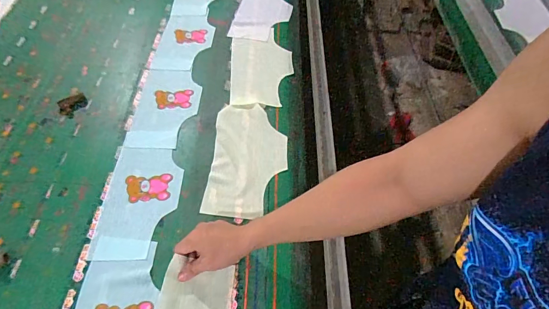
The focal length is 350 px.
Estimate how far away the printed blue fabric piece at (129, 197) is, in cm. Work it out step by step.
Endpoints: (156, 149), (124, 260)
Actual size ≈ 21.8 cm
Size in pixels = √((156 - 124)² + (260 - 149)²) = 116 px
Depth = focal length × actual size / size in pixels = 350 × 21.8 / 116 = 65.8 cm
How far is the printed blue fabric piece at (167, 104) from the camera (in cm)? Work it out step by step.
Endpoints: (179, 71), (153, 148)
Actual size ≈ 18.4 cm
Size in pixels = √((179 - 153)² + (148 - 71)²) = 81 px
Depth = focal length × actual size / size in pixels = 350 × 18.4 / 81 = 79.5 cm
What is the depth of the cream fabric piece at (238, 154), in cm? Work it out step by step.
Endpoints: (243, 106), (243, 219)
Actual size ≈ 23.0 cm
Size in pixels = 219 - 106 = 113 px
Depth = focal length × actual size / size in pixels = 350 × 23.0 / 113 = 71.2 cm
